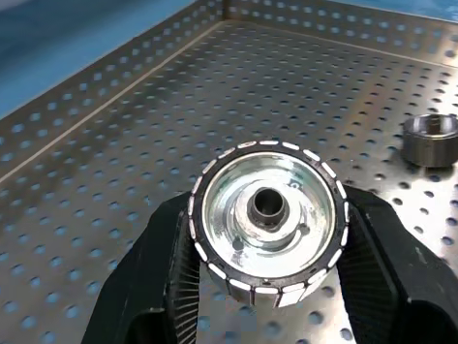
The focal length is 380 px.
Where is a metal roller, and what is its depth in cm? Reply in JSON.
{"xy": [269, 203], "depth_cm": 9.0}
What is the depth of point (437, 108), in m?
0.30
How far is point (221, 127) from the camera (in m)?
0.30
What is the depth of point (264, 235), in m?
0.09
